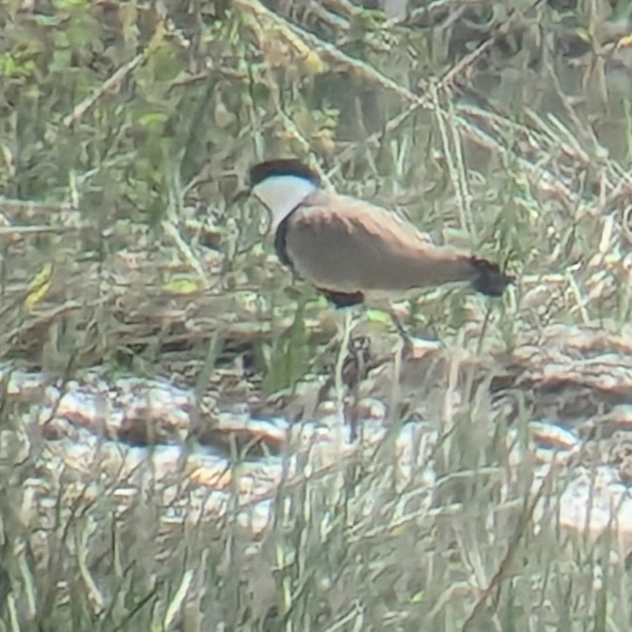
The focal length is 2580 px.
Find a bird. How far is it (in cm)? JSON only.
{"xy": [356, 241], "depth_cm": 245.5}
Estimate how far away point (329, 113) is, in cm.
261.4
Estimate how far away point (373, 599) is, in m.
2.178
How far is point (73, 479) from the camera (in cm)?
227.3
